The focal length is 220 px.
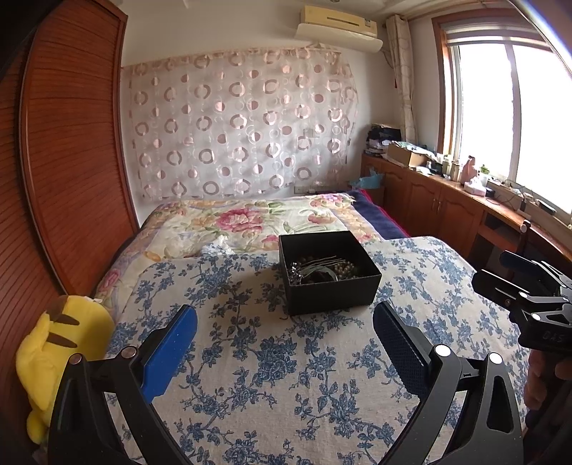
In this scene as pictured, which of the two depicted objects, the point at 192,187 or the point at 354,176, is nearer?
the point at 192,187

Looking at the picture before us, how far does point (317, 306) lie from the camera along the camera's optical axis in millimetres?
287

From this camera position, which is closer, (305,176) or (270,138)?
(270,138)

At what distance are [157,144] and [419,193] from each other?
7.729 feet

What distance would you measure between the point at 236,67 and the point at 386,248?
2049mm

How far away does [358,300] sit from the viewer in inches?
11.52

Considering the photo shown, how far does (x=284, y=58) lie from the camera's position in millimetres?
1529

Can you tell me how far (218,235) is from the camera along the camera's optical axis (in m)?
1.075

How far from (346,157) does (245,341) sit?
224.6cm

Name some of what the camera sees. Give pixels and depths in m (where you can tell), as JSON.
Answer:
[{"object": "floral quilt", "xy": [250, 222], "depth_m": 1.198}, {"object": "open black box", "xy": [329, 273], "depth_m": 0.323}, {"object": "wooden wardrobe", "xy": [68, 161]}, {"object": "yellow plush toy", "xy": [60, 353]}]

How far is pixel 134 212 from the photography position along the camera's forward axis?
3.744 ft

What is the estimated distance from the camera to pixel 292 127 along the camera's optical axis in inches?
74.98

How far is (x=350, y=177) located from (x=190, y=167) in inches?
65.71

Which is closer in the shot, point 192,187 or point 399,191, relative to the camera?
point 399,191

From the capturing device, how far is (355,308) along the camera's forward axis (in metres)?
0.300

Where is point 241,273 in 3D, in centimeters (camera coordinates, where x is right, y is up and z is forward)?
(-7.6, -5.2, 37.1)

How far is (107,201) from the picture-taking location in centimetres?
83.0

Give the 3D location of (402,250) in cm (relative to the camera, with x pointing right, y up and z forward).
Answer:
(25.0, -1.6, 42.4)
